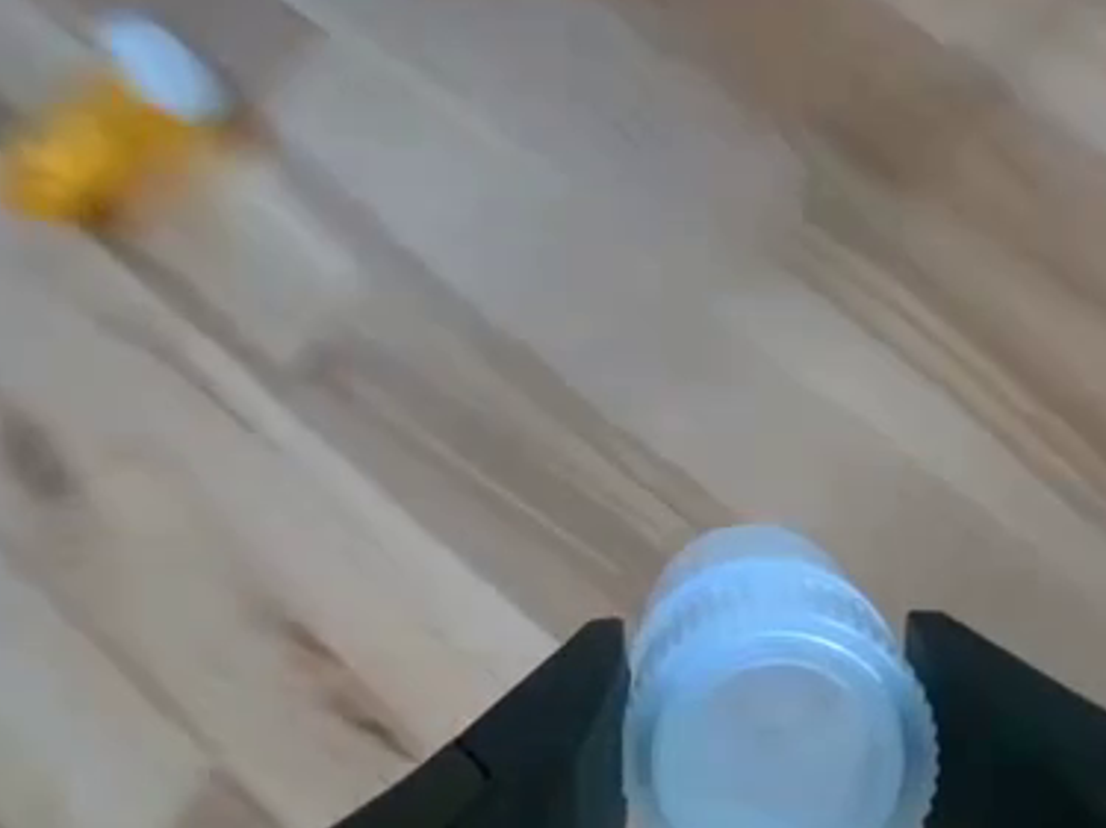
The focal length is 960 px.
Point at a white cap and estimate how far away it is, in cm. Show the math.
Location: (783, 732)
Opposite edges: (629, 720), (930, 720)
Size in pixels = 930 − 629 = 301 px
Actual size ≈ 2.8 cm
Distance = focal length × actual size / size in pixels = 960 × 2.8 / 301 = 8.9 cm
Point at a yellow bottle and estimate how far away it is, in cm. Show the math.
Location: (125, 128)
Opposite edges: (48, 219), (187, 47)
Size in pixels = √((187 − 48)² + (219 − 47)²) = 221 px
Actual size ≈ 6.3 cm
Distance = focal length × actual size / size in pixels = 960 × 6.3 / 221 = 27.4 cm
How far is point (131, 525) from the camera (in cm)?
27.4
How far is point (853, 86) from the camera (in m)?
0.220
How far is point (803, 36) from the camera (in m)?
0.223
